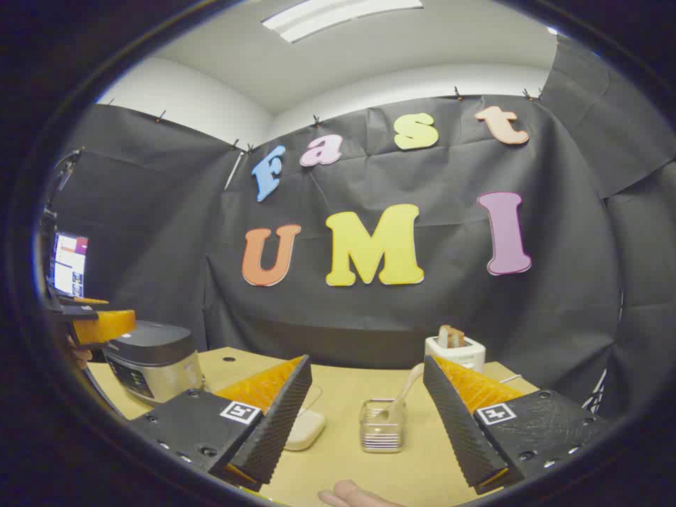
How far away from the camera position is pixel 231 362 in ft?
2.274

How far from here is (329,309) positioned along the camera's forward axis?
80.6 cm

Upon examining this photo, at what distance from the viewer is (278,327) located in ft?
2.884

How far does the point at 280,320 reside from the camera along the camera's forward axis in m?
0.879

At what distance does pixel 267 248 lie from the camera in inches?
40.02

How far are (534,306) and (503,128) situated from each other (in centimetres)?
80.3

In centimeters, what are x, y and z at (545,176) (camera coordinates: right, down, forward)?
(70.9, -32.4, 49.3)

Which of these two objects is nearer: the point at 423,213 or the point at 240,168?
the point at 423,213

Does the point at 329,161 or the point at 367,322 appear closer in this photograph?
the point at 367,322

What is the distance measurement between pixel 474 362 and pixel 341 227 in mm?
684

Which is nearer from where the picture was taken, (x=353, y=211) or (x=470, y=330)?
(x=470, y=330)

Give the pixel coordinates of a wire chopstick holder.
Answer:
(383, 424)

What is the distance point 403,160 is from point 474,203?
1.145 feet

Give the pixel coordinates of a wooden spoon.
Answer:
(405, 391)

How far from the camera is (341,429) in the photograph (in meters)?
0.316

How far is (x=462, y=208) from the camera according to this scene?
64.9 centimetres

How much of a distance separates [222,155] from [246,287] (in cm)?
105.6

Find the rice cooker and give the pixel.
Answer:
[151, 366]

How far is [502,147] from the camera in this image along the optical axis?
23.52 inches

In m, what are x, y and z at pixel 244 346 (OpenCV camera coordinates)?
(-0.474, 0.501, 0.957)
